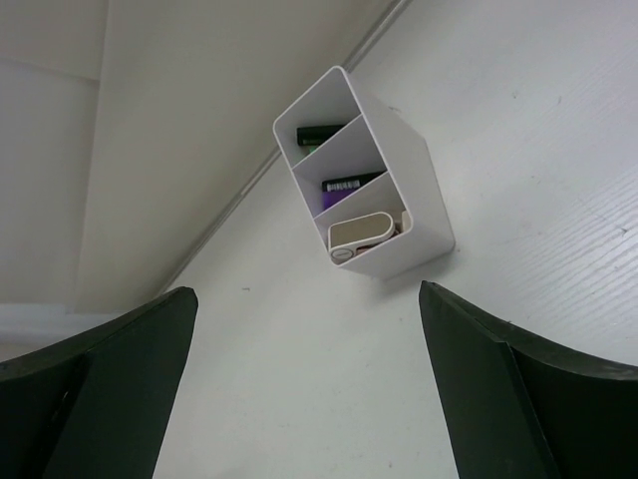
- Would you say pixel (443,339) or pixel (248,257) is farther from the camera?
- Pixel (248,257).
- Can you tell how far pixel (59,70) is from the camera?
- About 0.483 metres.
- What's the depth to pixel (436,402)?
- About 0.337 metres.
